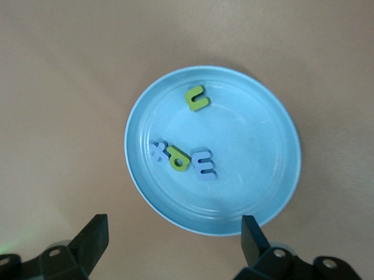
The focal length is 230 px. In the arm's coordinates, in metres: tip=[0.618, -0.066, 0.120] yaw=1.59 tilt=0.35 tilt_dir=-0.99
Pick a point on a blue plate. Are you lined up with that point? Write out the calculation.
Blue plate: at (265, 174)
Going straight down, the gripper lands at: (208, 169)
Gap right in the picture: about 0.065 m
Gap up in the picture: about 0.000 m
Picture right, in the arm's axes = (cos(yaw), sin(yaw)) = (cos(1.59), sin(1.59)) = (-0.019, 1.000)
Picture up, in the arm's axes = (-sin(yaw), cos(yaw)) = (-1.000, -0.019)
Move = gap right * picture right + gap up * picture up = 0.065 * (-0.019, 1.000) + 0.000 * (-1.000, -0.019) = (-0.001, 0.065) m
Goal = tip + move = (0.618, -0.066) + (-0.001, 0.065) = (0.617, -0.001) m
Distance to move = sqrt((-0.001)^2 + 0.065^2) = 0.065 m
Lined up (within 0.02 m)? 0.065 >= 0.02, so no
